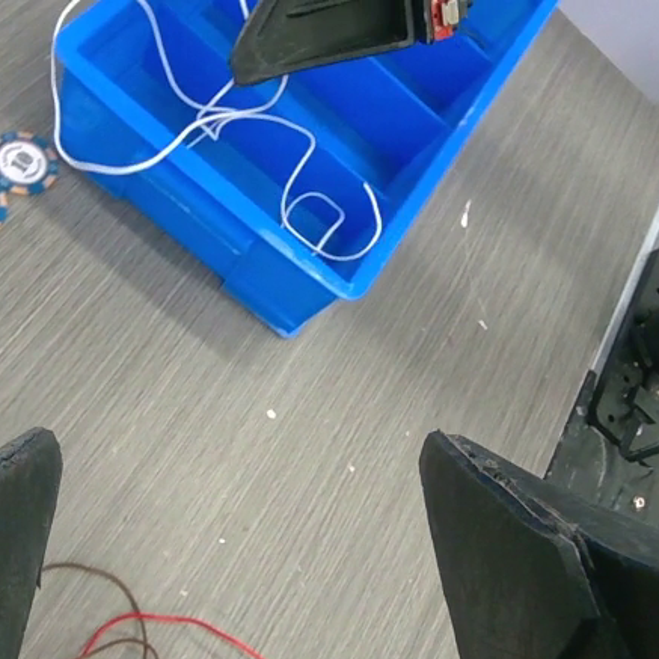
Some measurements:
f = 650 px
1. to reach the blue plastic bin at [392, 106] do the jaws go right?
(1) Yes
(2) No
1
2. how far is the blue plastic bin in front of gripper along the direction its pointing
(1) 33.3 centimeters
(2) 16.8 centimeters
1
